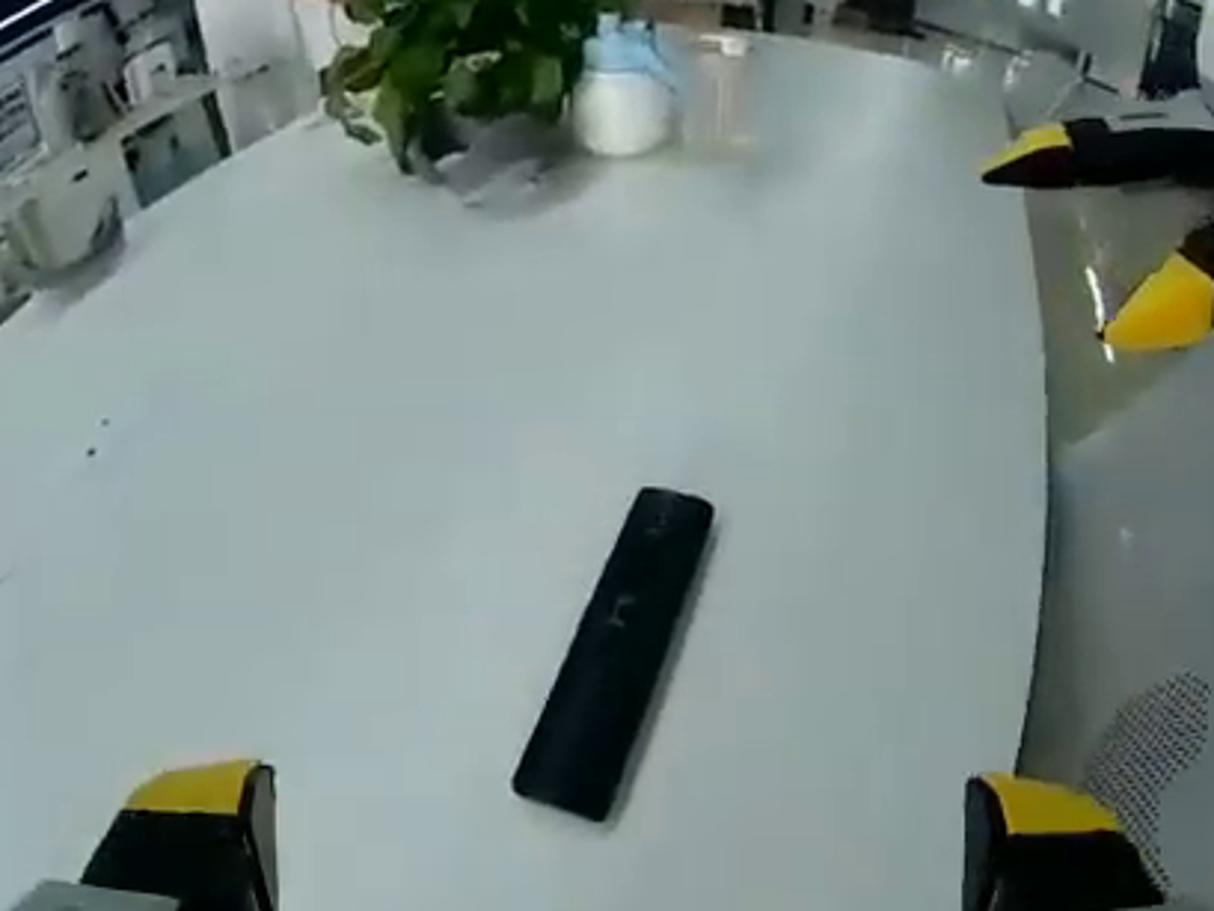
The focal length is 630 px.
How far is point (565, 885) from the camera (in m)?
0.19
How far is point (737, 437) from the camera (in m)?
0.33
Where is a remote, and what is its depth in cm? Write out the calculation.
Location: (612, 651)
Endpoints: (575, 633), (669, 671)
Size in the image = sqrt((669 - 575)^2 + (671 - 633)^2) = 101 px
Actual size ≈ 4.0 cm
Depth = focal length * actual size / size in the image = 630 * 4.0 / 101 = 25.0 cm
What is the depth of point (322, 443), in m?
0.34
